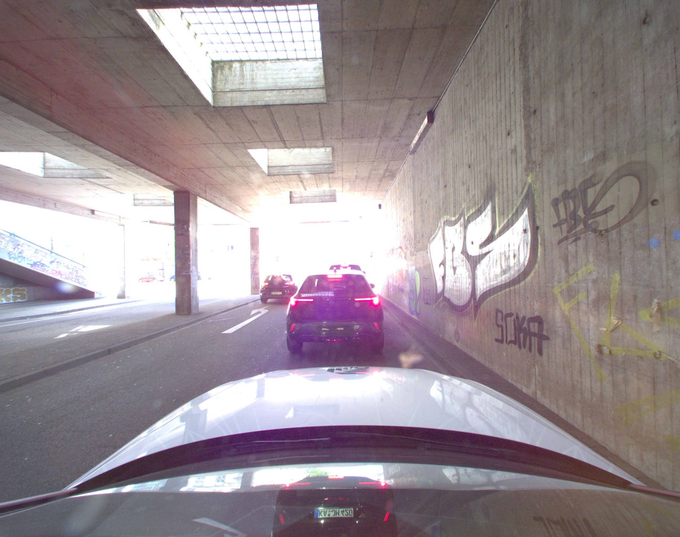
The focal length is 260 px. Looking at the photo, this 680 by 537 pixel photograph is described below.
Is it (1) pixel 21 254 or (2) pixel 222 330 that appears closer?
(2) pixel 222 330

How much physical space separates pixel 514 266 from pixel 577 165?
1209mm

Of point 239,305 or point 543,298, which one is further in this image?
point 239,305

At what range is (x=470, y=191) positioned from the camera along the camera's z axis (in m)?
4.08

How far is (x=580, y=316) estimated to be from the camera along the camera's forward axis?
2.21 metres

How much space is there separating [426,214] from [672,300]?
4.86 metres

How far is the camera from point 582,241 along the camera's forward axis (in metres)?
2.18

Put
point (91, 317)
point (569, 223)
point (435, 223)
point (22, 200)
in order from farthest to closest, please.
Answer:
point (22, 200) > point (91, 317) > point (435, 223) > point (569, 223)

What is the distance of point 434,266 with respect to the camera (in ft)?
19.1

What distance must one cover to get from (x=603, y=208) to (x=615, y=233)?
0.23m

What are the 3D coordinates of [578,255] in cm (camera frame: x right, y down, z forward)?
(209, -12, 222)

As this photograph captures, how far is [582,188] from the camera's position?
2160mm

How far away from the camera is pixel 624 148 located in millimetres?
1830

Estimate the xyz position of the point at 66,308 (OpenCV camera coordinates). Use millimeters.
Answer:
(-12522, 1813, 12159)

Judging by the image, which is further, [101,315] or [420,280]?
[101,315]

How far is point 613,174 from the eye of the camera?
6.28 ft

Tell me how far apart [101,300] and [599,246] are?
824 inches

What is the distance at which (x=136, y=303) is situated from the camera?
1457cm

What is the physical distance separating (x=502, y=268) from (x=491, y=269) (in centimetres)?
23

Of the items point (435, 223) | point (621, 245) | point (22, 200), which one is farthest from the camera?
point (22, 200)

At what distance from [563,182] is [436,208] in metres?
3.28

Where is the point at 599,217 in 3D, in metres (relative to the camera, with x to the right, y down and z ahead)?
(2.08, -0.40, 2.03)

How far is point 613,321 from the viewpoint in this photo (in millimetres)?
1933
